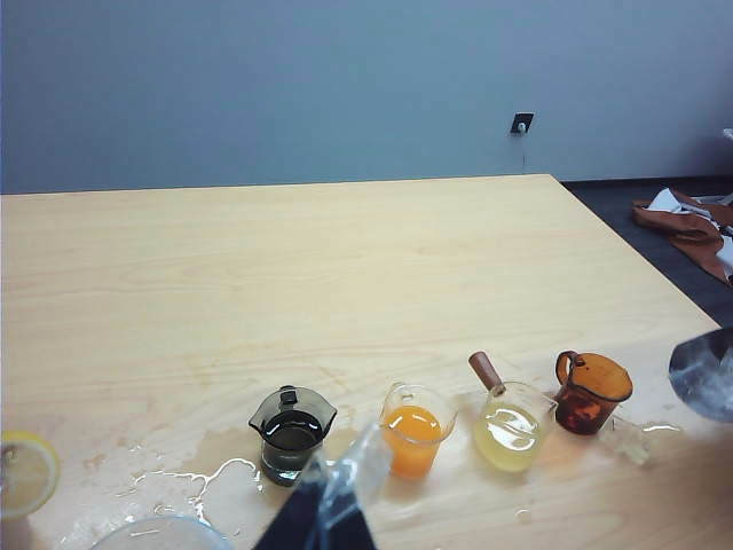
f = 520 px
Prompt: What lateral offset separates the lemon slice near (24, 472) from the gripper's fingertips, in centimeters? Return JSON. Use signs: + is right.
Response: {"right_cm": -20.2}

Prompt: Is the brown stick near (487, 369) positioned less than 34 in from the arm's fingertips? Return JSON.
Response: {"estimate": true}

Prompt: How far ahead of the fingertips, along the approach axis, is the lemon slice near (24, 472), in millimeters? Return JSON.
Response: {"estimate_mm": 148}

